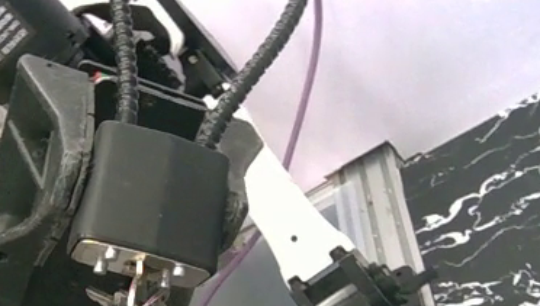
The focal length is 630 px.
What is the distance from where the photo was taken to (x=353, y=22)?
31.30 inches

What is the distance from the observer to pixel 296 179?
3.041ft

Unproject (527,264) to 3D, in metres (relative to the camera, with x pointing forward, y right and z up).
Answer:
(0.642, 0.239, -0.108)

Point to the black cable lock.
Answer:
[151,202]

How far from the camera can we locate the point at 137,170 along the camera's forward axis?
140mm

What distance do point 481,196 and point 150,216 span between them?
2.148 feet

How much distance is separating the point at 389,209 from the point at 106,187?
2.308 feet

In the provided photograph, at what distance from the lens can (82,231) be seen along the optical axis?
0.132 m

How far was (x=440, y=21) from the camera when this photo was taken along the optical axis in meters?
0.797

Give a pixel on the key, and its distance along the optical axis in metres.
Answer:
[134, 295], 0.137 metres

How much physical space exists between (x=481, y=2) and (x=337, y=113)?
20.3 centimetres

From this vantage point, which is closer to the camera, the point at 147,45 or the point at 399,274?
the point at 147,45

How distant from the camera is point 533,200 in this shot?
694 millimetres

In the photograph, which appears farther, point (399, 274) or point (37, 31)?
point (399, 274)

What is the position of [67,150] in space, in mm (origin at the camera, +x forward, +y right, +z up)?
(137, -46, 1)

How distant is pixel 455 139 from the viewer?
2.728ft

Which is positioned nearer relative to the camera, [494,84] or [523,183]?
[523,183]

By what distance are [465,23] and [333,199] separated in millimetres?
266

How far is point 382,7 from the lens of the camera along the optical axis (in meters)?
0.786
